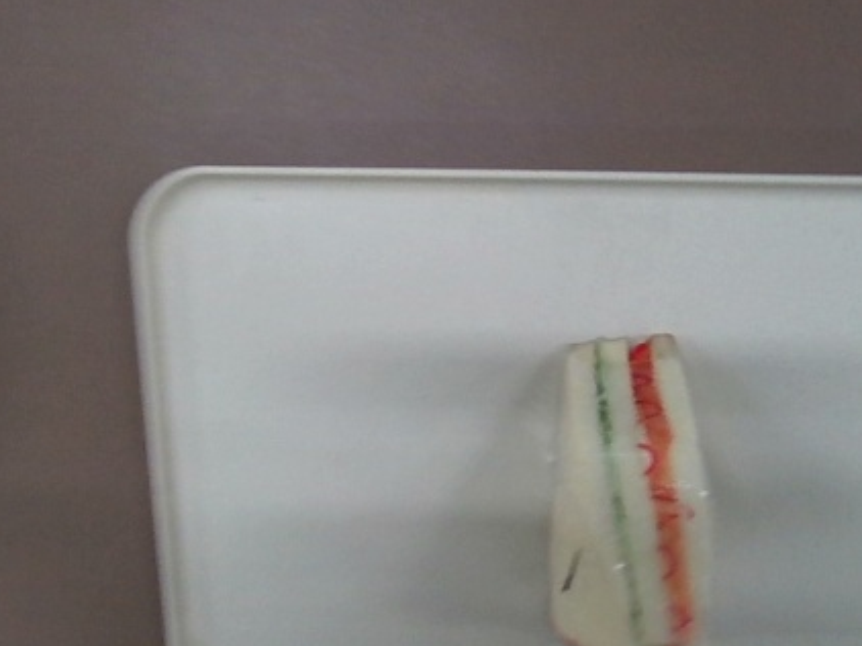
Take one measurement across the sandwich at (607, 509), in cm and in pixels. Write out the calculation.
Actual span ≈ 6.3 cm
Opposite edges: (552, 509), (707, 509)
Span in pixels = 707 - 552 = 155 px
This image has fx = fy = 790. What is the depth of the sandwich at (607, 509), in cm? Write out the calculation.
Distance from the camera = focal length · actual span / span in pixels = 790 · 6.3 / 155 = 32.1 cm
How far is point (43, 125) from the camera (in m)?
0.34
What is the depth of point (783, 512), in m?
0.38
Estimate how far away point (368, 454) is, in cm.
37.9
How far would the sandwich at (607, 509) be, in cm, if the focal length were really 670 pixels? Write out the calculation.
Distance from the camera = focal length · actual span / span in pixels = 670 · 6.3 / 155 = 27.2 cm
